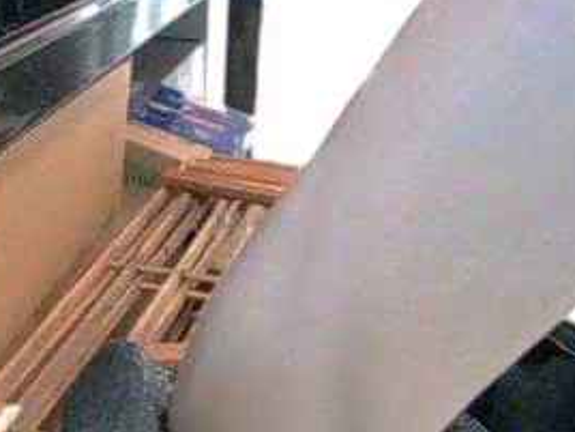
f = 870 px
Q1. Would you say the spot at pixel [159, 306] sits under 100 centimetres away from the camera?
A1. yes

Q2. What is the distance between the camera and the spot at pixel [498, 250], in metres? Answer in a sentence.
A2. The camera is separated from the spot at pixel [498, 250] by 0.06 metres.

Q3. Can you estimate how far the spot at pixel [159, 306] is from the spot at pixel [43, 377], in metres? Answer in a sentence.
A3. The distance of the spot at pixel [43, 377] from the spot at pixel [159, 306] is about 0.14 metres.

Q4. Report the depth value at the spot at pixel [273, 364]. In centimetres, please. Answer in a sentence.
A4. The spot at pixel [273, 364] appears at a camera distance of 7 centimetres.

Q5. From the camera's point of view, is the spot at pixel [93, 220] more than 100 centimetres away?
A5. no

